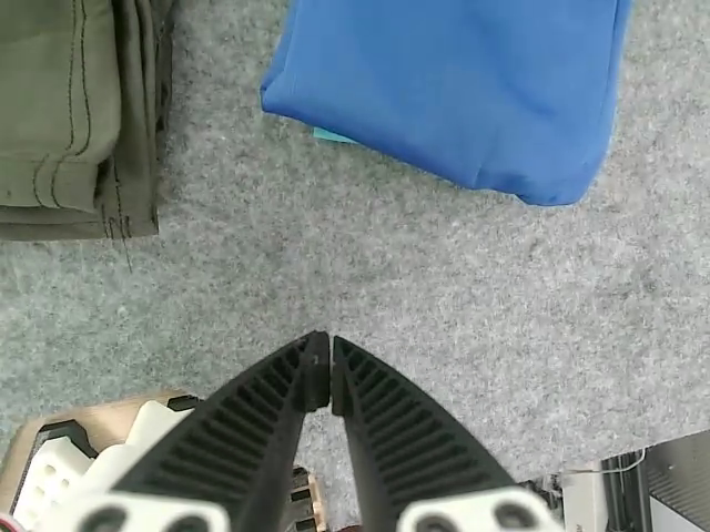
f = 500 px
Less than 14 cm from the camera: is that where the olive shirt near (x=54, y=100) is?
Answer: Nope
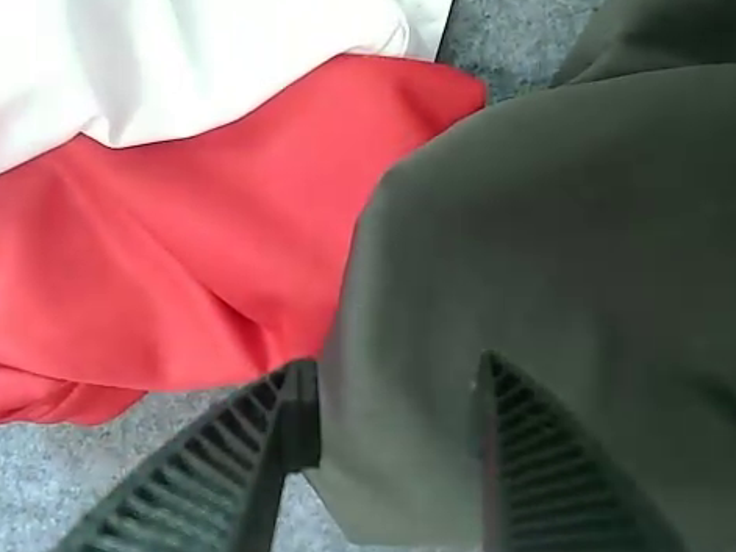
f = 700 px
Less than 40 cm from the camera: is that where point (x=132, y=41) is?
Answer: Yep
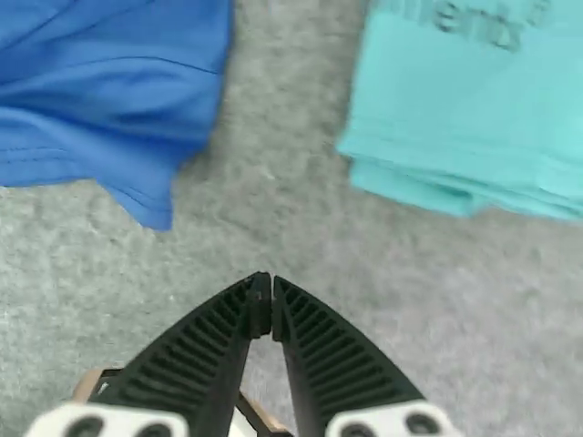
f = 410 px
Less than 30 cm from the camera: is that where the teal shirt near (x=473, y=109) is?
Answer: Yep
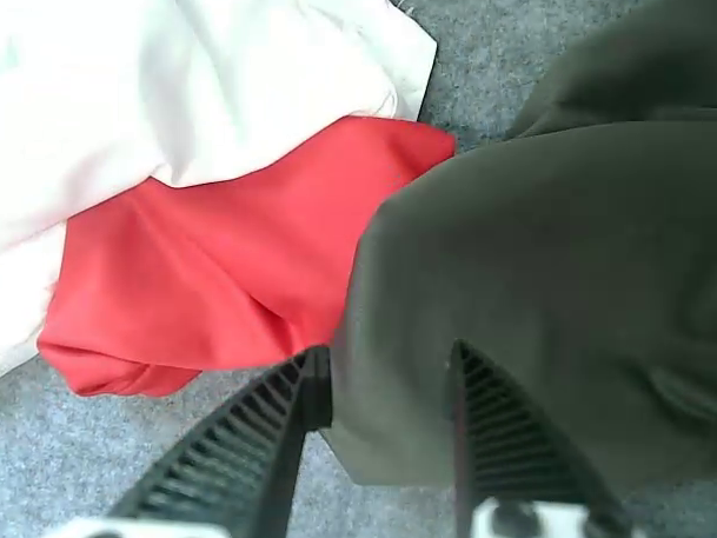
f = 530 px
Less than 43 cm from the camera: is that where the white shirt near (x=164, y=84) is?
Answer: Yep
